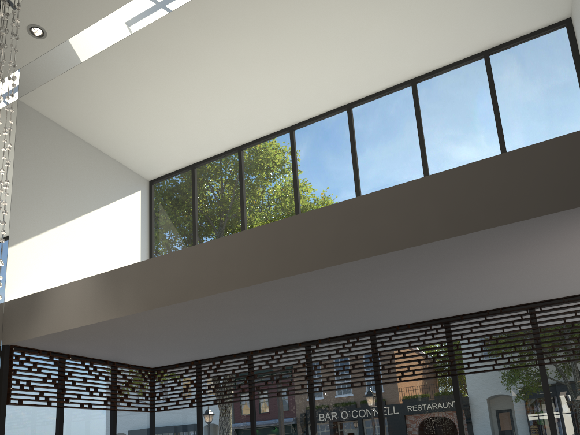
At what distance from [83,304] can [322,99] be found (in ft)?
13.3

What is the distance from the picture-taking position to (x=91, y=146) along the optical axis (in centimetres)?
762

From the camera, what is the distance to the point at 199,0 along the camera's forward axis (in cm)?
568

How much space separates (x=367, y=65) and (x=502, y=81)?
62.2 inches

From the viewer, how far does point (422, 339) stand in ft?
17.9

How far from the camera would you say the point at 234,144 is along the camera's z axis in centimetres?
785

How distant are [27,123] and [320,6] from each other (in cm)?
385

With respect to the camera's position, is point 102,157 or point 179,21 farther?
point 102,157

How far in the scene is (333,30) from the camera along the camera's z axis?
613cm

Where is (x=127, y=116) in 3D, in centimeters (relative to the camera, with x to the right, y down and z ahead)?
(-216, -129, 714)

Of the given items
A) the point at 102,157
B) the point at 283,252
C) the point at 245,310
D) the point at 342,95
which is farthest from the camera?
the point at 102,157

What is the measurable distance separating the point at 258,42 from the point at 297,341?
3440 mm

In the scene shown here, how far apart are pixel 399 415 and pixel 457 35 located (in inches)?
172

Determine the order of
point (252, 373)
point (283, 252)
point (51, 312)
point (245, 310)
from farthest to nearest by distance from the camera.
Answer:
point (252, 373) > point (51, 312) > point (245, 310) > point (283, 252)

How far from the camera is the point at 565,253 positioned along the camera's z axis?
3.86 m

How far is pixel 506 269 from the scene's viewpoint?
4.10m

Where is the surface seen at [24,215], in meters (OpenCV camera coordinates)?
(-3.20, -0.01, 6.19)

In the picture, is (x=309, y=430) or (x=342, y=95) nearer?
(x=309, y=430)

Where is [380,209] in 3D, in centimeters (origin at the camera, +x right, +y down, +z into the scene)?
(66, -5, 377)

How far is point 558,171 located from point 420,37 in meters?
3.46

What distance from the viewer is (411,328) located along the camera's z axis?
5551mm

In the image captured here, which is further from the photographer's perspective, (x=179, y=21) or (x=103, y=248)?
(x=103, y=248)

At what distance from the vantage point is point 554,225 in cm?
336
